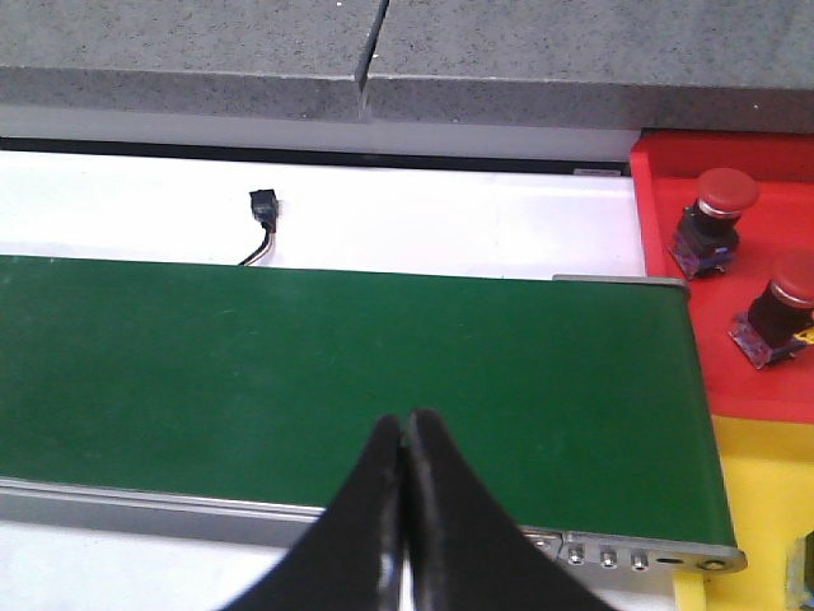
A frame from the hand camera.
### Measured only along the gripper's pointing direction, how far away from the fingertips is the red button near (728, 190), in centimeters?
Close to 30.1 cm.

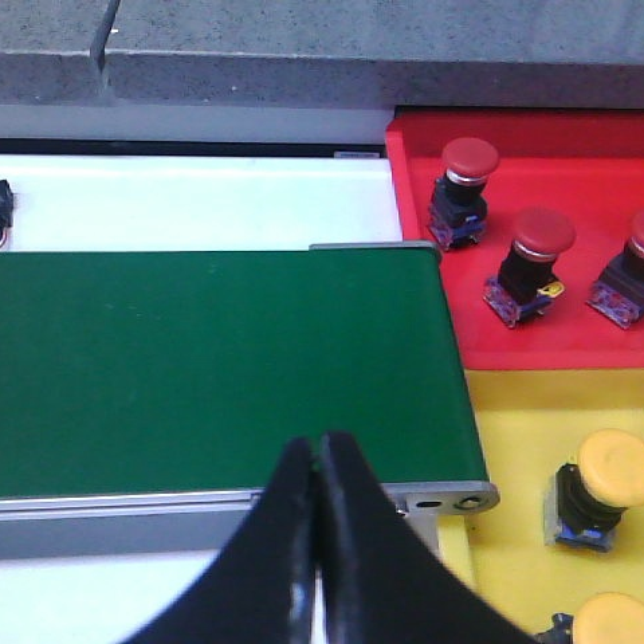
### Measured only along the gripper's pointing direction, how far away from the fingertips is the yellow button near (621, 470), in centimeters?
Close to 15.6 cm.

